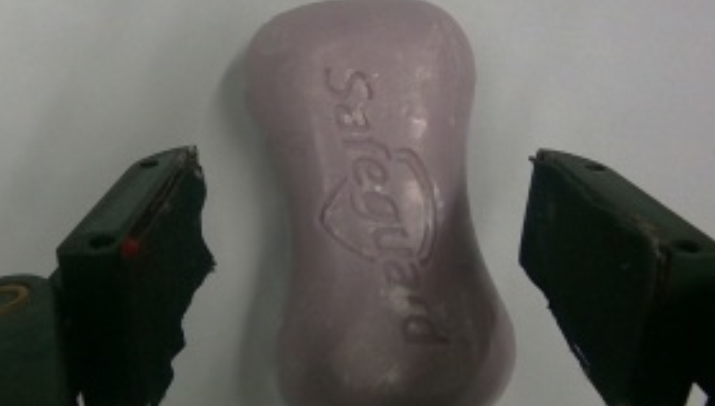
In this image, which is closer: the surface at (215, 136) or the surface at (279, 134)?
surface at (279, 134)
Using depth, how far is the surface at (279, 134) from the surface at (93, 29)? (Unit: inches) Leave out the unit.
2.5
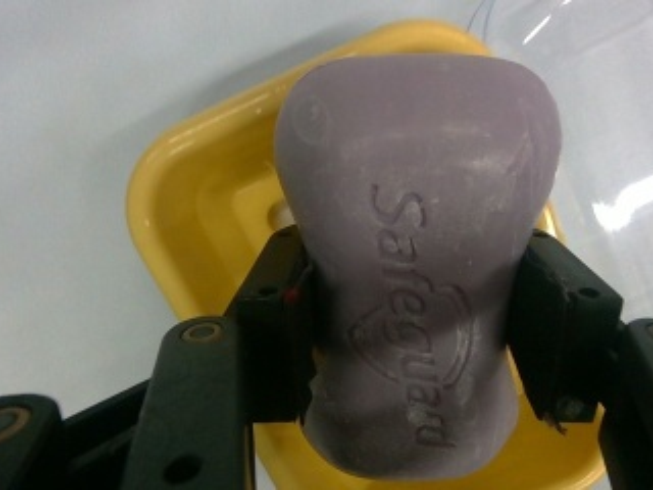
In this image, which is closer: the yellow dish located at (188, 215) or the surface at (492, 158)?
surface at (492, 158)
Using depth, how far is the surface at (492, 158) from the yellow dish located at (188, 215)? (Unit: inches) Leave out the unit.
3.4
